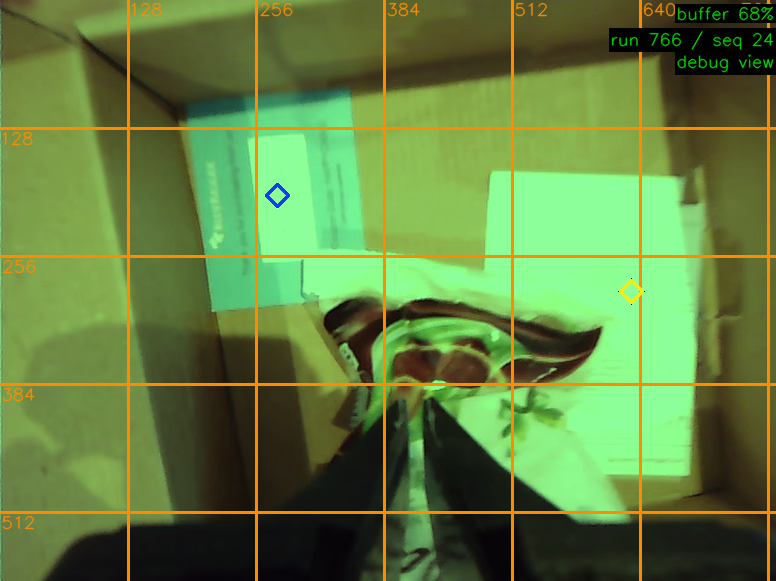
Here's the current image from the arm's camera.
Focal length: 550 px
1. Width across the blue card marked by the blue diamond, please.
6.3 cm
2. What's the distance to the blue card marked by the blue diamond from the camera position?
21.7 cm
